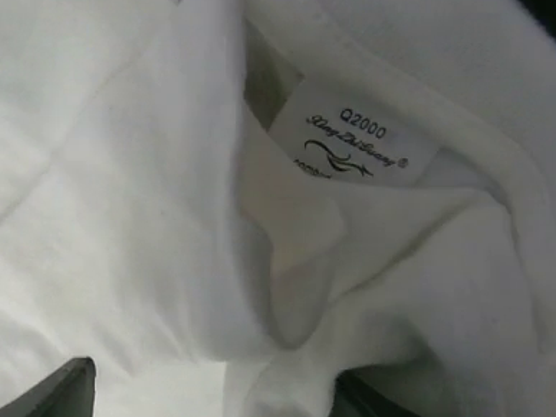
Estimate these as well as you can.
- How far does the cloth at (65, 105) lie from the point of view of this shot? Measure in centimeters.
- I'd say 14.9cm.
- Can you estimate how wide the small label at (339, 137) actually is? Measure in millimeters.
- Maybe 16mm.
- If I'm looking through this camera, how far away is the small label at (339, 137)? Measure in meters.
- Roughly 0.111m.
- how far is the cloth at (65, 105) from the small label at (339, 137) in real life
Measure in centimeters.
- Around 7.7cm.
